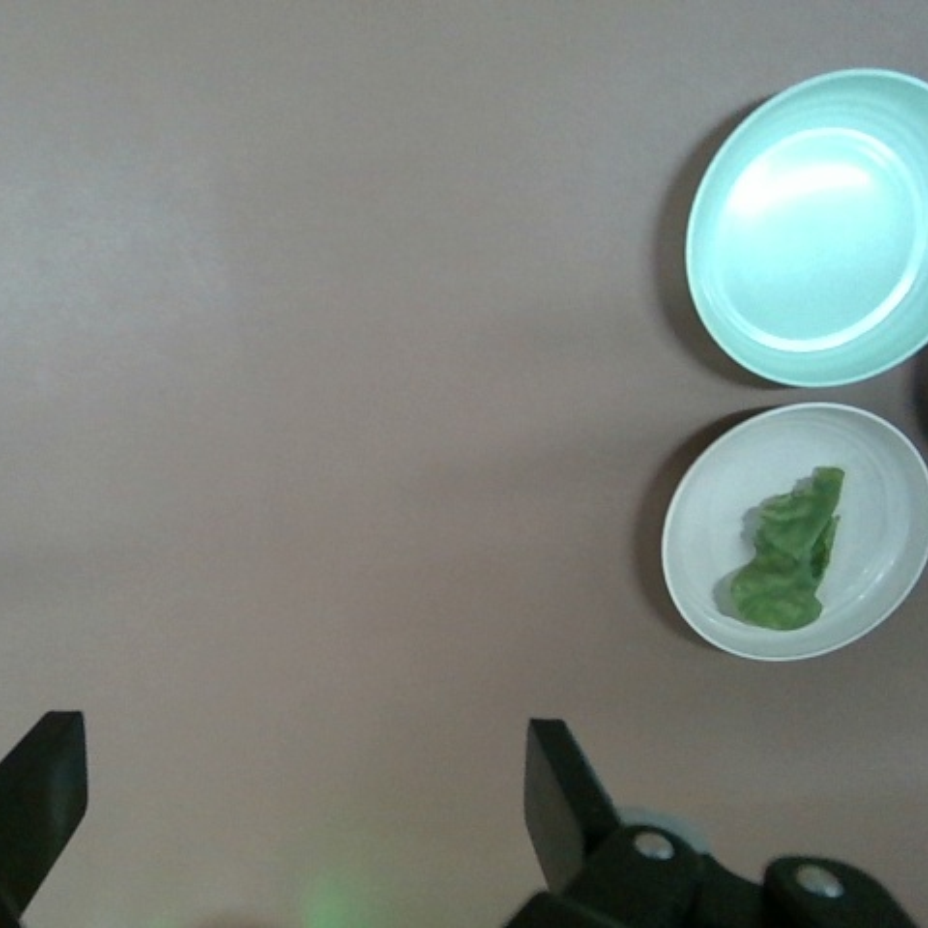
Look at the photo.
(1) Sanity check: how long is the lettuce at 787,557 really? Use centimeters. Round it.
Solution: 11
(2) Calculate the distance from the lettuce at 787,557 to the empty pale mint-green plate at 828,225. Use centimeters. Round it.
Solution: 23
(3) So how far away from us is the lettuce at 787,557 in this picture? Use centimeters. Round it.
Solution: 53
(4) Range to the empty pale mint-green plate at 828,225? Use centimeters. Round it.
Solution: 50
